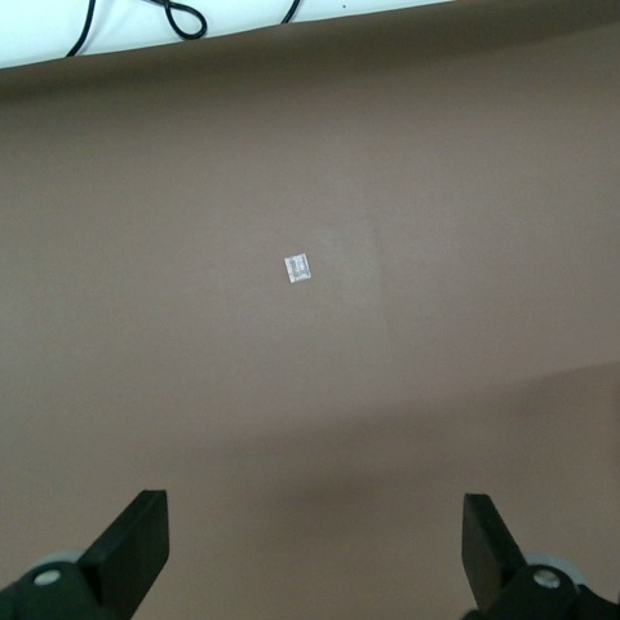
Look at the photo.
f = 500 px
To get the small white tag at [296, 268] straight ahead of the gripper, up or down in its camera view? Answer: Up.
What's the sideways correction so the jaws line up with the small white tag at [296, 268]? Answer: 4.9 centimetres left.
Along the direction of approach, how far does the small white tag at [296, 268] lie ahead of the tips? Answer: 40.7 centimetres.
